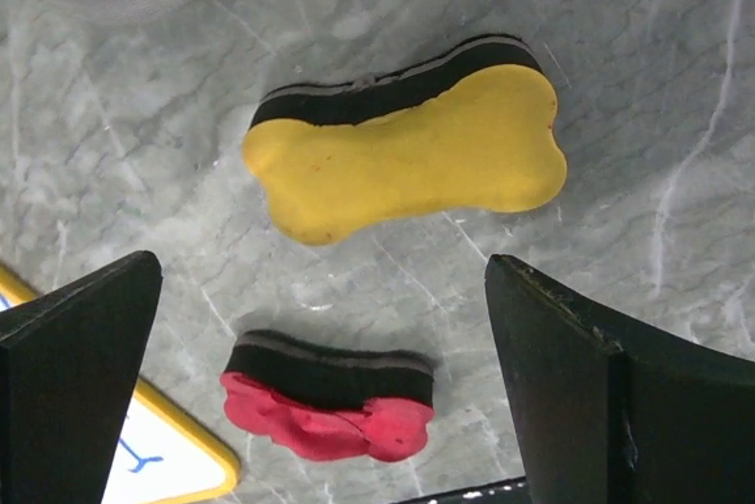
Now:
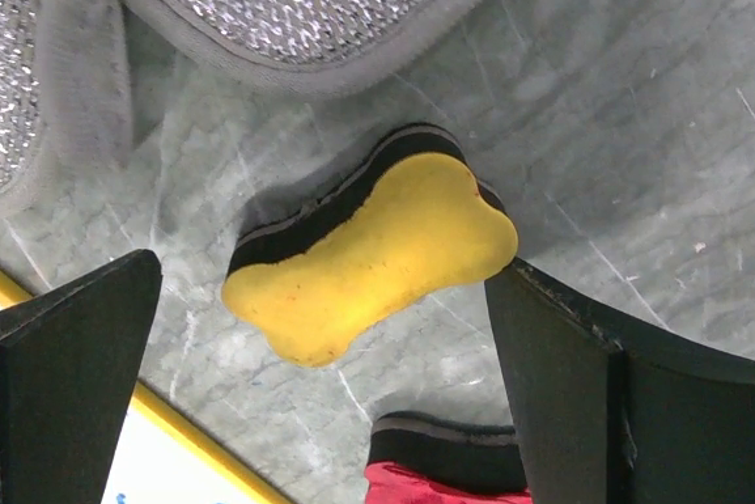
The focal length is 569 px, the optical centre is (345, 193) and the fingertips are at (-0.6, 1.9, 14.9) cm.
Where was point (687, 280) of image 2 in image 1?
[512, 227]
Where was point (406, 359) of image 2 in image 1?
[260, 281]
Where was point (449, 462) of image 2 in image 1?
[295, 377]
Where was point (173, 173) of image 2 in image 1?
[25, 87]
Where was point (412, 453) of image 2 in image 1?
[261, 367]
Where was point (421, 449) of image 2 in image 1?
[271, 364]
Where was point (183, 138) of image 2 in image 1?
[30, 53]
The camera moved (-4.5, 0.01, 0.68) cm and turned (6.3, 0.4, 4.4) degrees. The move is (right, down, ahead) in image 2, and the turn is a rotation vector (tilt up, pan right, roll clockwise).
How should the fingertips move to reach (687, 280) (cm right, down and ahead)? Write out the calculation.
In image 1: (512, 227)
Lens distortion: small
Corrected for the turn = (512, 227) rotated by (-6.3, -0.4, -4.4) degrees = (514, 277)
Shift in x = 514 − 687 = -173 px
Pixels from centre = 514 − 345 = 169 px
Depth = (focal length × move right − pixels from centre × move ahead) ÷ shift = (569 × (-4.5) − 169 × 0.68) ÷ (-173) = (-2560.5 − 114.92) ÷ (-173) = -2675.42 ÷ (-173) = 15.5 cm
Right of the camera = (x − centre x) × depth ÷ focal length = (687 − 345) × 15.5 ÷ 569 = 9.3 cm
Down from the camera = (y − centre y) × depth ÷ focal length = (280 − 193) × 15.5 ÷ 569 = 2.4 cm
From the fingertips = (right, down, depth) − fingertips = (9.3, 2.4, 15.5) − (-0.6, 1.9, 14.9) = (9.9, 0.5, 0.6) cm
Between the fingers? no
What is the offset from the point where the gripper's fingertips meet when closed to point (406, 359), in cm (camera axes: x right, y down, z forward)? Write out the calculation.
In image 1: (260, 281)
Lens distortion: small
Corrected for the turn = (260, 281) rotated by (-6.3, -0.4, -4.4) degrees = (263, 353)
Shift in x = 263 − 406 = -143 px
Pixels from centre = 263 − 345 = -82 px
Depth = (focal length × move right − pixels from centre × move ahead) ÷ shift = (569 × (-4.5) − (-82) × 0.68) ÷ (-143) = (-2560.5 − (-55.76)) ÷ (-143) = -2504.74 ÷ (-143) = 17.5 cm
Right of the camera = (x − centre x) × depth ÷ focal length = (406 − 345) × 17.5 ÷ 569 = 1.9 cm
Down from the camera = (y − centre y) × depth ÷ focal length = (359 − 193) × 17.5 ÷ 569 = 5.1 cm
From the fingertips = (right, down, depth) − fingertips = (1.9, 5.1, 17.5) − (-0.6, 1.9, 14.9) = (2.5, 3.2, 2.6) cm
Between the fingers? no
